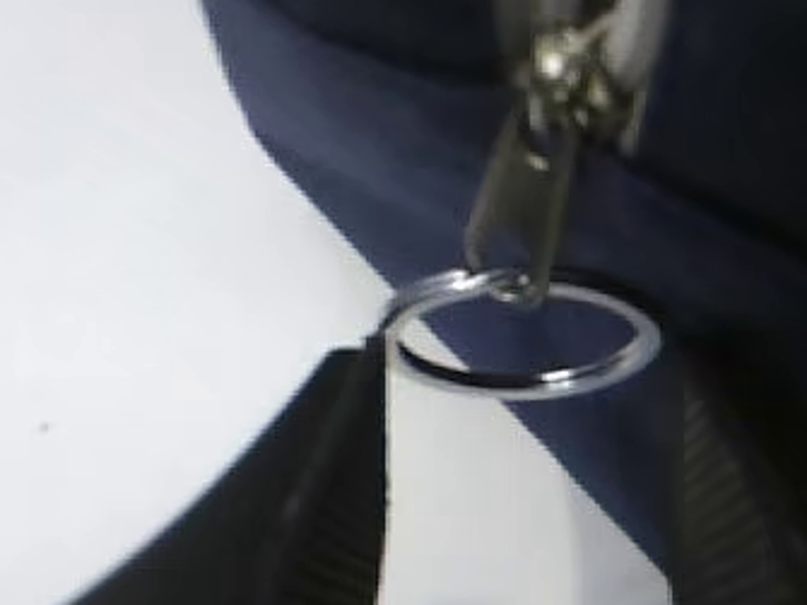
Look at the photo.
> Which way should you move, and how far in each direction, so you point directly at the metal zipper slider?
0.3 cm right, then 4.0 cm up
